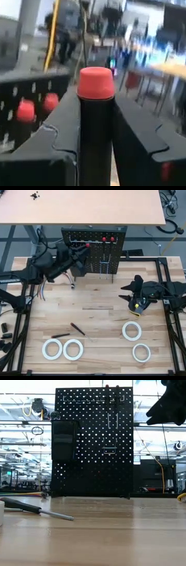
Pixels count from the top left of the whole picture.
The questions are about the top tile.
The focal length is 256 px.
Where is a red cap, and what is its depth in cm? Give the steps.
Pixel: (95, 83)
Endpoints: (79, 83), (113, 83)
Apparent size = 113 - 79 = 34 px
Physical size ≈ 1.3 cm
Depth = focal length × physical size / apparent size = 256 × 1.3 / 34 = 9.8 cm
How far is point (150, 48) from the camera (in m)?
5.337
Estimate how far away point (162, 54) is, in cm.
529.2
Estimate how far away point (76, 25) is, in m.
4.909
